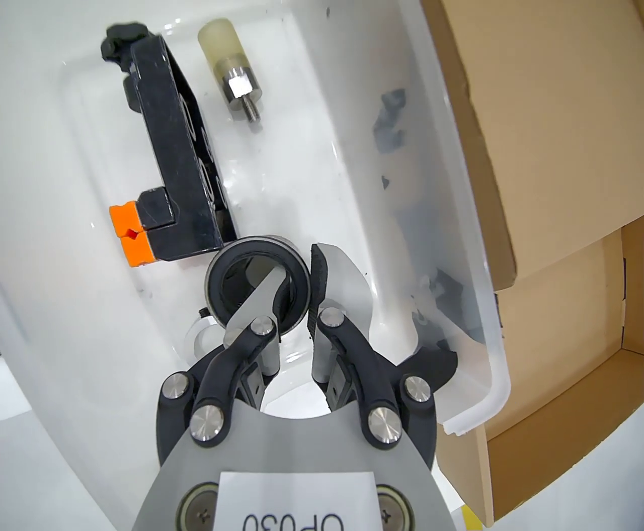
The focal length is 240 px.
Input: What is the length of the cream-capped bolt at its widest or tallest, whichever is longer? Give it in centimeters. Just the number.
Output: 7
Input: what is distance between the cream-capped bolt @ (230, 65) and the orange clip @ (171, 166)
Give it in centimeters. Just the number.
Output: 9
Input: Depth of the orange clip from the viewer? Give it in centimeters. Just the number.
Output: 11
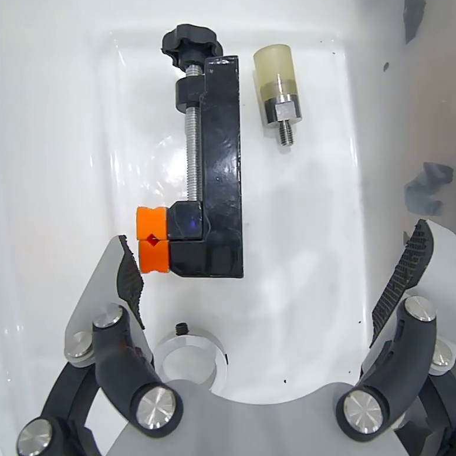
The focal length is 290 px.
Input: What is the length of the cream-capped stud at its widest or tallest, whichever is longer? Give it in centimeters. Just the number.
Output: 7
Input: Depth of the cream-capped stud from the viewer? Give it in centimeters. Just the number.
Output: 18
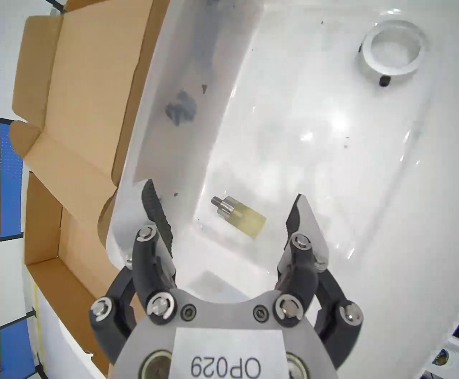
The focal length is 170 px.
Input: What is the length of the metal stud at its widest or tallest, whichever is longer? Give it in centimeters. Just the number.
Output: 6
Input: Depth of the small black screw from the viewer? Give it in centimeters. Just the number.
Output: 13
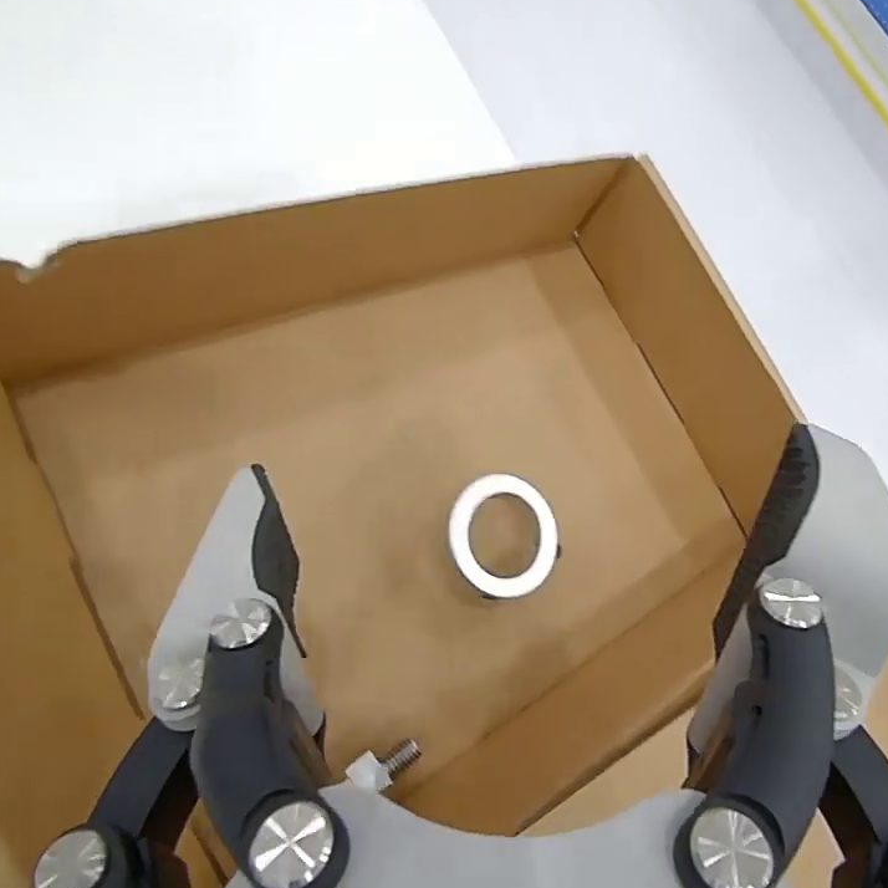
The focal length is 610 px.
Input: Depth of the small bolt from the viewer? Give it in centimeters. Just the number.
Output: 22
